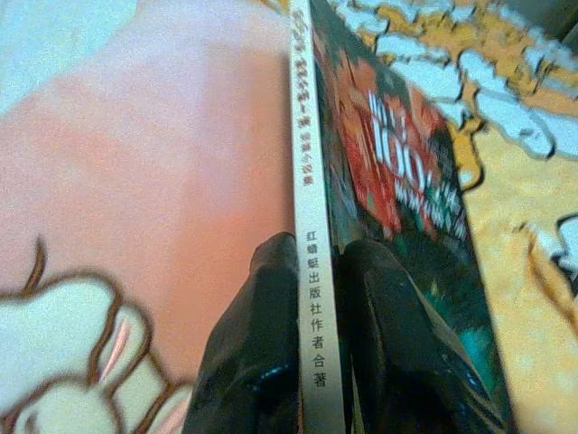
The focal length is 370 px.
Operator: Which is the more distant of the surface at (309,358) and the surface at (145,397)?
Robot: The surface at (145,397)
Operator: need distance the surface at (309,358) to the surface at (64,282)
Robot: 9.1 cm
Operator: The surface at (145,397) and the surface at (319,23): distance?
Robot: 15.8 cm
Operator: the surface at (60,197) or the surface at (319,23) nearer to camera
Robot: The surface at (60,197)
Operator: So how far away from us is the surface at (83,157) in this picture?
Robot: 14.8 cm
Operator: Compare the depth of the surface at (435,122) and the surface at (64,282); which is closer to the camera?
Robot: The surface at (64,282)
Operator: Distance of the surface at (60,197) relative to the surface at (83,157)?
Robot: 2.1 cm
